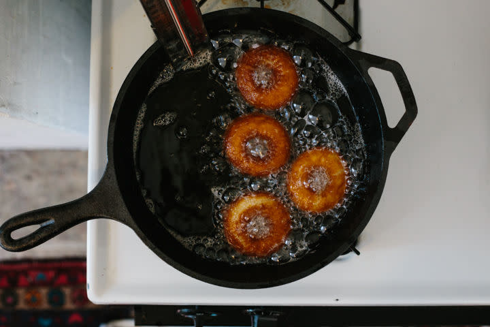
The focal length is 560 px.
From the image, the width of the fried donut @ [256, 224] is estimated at 0.07 meters.
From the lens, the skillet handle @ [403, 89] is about 0.60 meters away.
